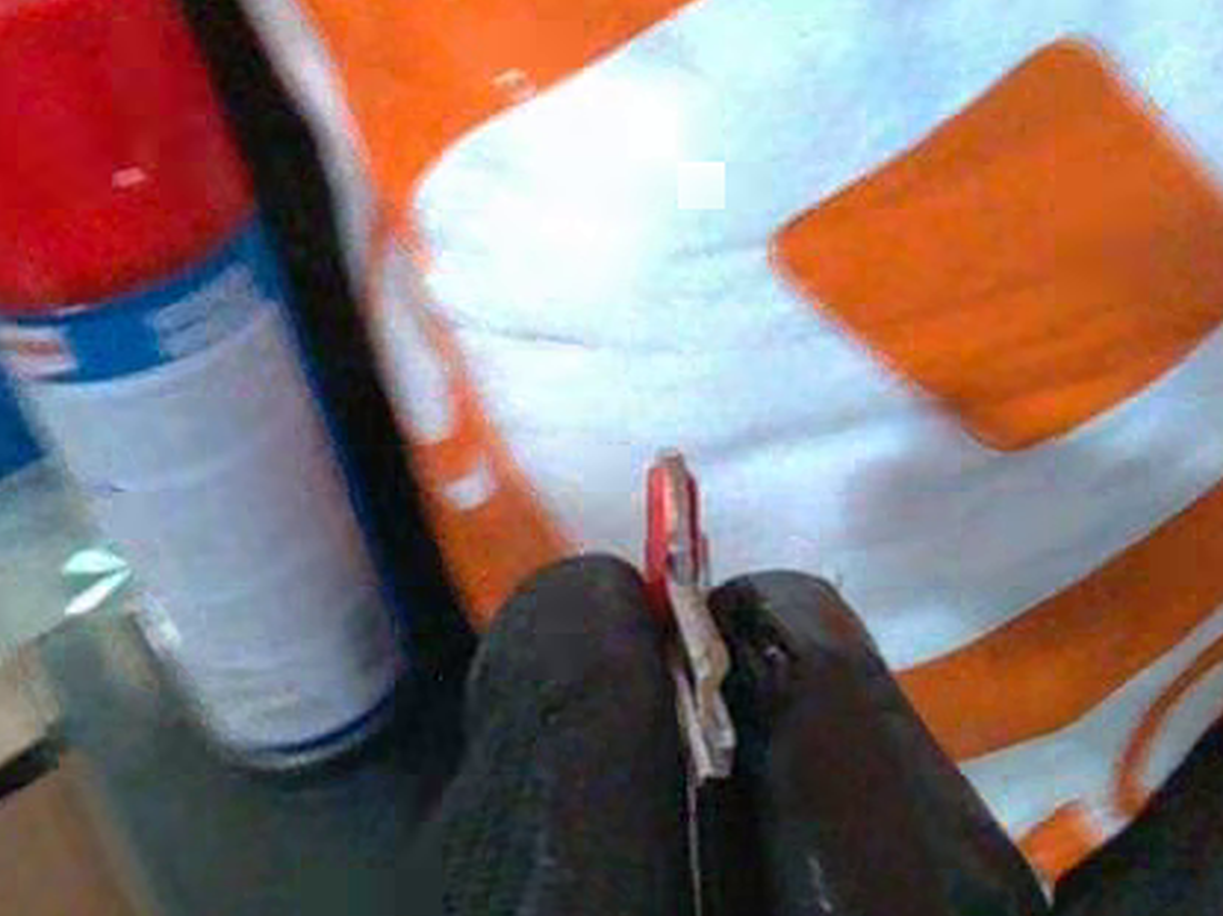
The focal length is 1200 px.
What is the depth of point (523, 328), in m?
0.186
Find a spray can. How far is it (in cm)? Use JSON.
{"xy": [36, 75], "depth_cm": 20.6}
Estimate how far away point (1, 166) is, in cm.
21.2
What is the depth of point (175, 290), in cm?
23.5
